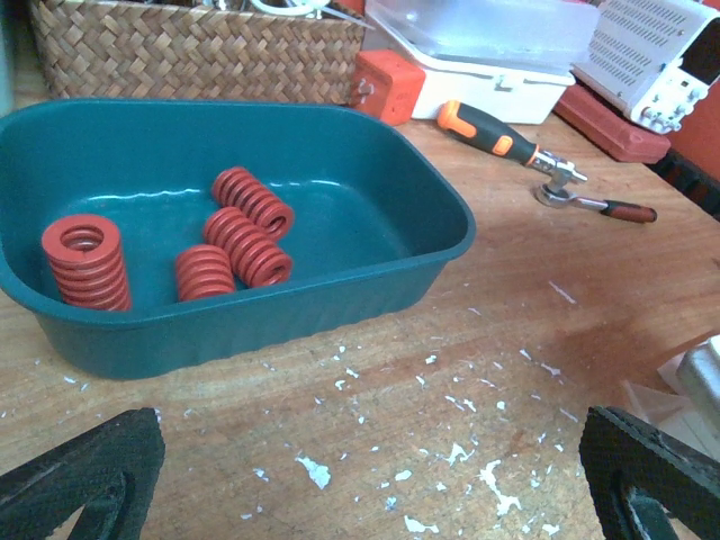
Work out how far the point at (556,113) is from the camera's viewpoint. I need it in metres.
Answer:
~0.688m
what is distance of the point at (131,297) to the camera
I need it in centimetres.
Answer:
~23.5cm
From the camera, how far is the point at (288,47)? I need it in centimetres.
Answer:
~37.8cm
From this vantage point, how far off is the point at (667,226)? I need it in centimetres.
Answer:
~51.6cm
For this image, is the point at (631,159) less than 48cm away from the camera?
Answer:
no
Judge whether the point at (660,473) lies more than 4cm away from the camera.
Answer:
yes
